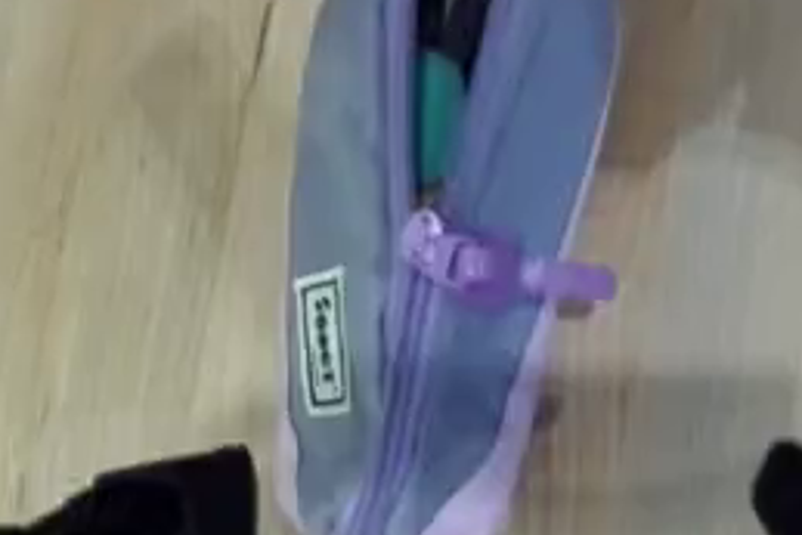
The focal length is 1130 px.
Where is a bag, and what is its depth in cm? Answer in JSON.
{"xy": [441, 171], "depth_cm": 28.8}
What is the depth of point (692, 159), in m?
0.348
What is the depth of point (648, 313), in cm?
34.6
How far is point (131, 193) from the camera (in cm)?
38.8
